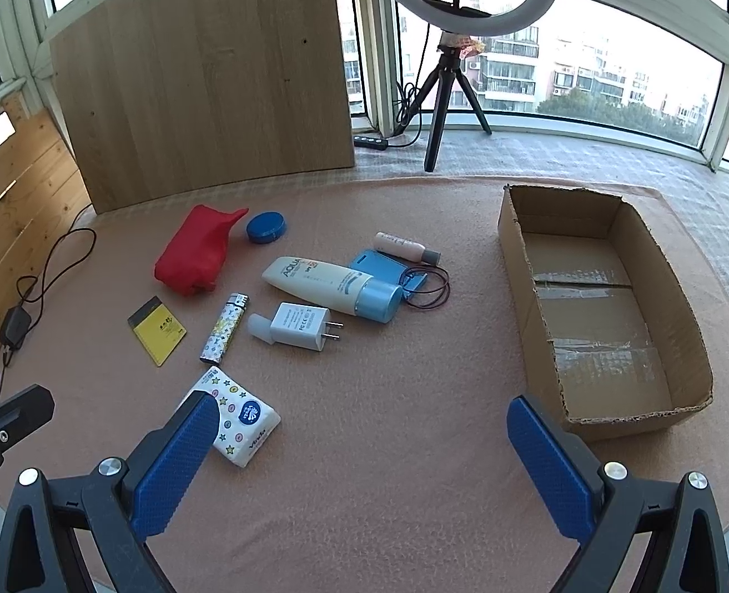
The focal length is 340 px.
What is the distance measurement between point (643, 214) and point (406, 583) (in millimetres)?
537

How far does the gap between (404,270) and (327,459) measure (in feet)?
0.619

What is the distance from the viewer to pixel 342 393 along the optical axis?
0.876 ft

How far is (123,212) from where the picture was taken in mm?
508

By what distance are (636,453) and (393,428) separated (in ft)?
0.693

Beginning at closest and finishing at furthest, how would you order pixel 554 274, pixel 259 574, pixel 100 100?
pixel 259 574 → pixel 554 274 → pixel 100 100

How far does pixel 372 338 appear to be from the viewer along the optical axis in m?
0.297

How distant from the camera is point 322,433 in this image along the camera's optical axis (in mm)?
246

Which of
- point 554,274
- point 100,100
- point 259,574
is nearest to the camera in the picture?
point 259,574

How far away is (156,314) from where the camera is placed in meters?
0.337

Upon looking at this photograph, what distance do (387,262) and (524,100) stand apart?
483 millimetres

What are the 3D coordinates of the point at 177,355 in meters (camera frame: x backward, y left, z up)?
(-0.302, 0.186, -0.059)

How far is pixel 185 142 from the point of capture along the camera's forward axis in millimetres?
452

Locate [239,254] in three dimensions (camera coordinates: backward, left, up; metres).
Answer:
(-0.386, 0.148, 0.050)

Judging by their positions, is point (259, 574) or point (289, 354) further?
point (289, 354)

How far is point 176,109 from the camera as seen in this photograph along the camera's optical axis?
1.360 ft

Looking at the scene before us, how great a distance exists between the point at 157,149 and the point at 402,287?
1.523 ft

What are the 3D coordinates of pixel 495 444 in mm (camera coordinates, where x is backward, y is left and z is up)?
(-225, -98, -111)

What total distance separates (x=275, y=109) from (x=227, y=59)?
0.110m

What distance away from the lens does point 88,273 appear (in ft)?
1.343

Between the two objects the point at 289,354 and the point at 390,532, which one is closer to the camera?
the point at 390,532

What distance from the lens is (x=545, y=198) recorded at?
0.323 metres

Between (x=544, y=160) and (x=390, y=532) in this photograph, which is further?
(x=544, y=160)
